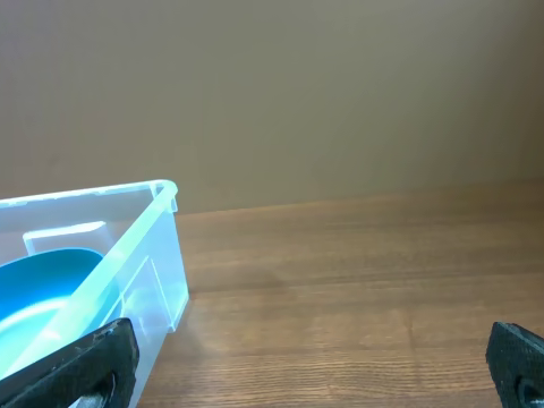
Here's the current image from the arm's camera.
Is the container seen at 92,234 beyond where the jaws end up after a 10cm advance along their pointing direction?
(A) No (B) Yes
(B)

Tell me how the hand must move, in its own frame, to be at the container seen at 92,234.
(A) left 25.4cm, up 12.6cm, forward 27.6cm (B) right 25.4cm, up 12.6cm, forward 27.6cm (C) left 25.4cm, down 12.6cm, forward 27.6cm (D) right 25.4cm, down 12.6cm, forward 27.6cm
(C)

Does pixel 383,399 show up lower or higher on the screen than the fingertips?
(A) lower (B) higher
(A)

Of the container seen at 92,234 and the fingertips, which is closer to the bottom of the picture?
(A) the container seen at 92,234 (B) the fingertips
(B)

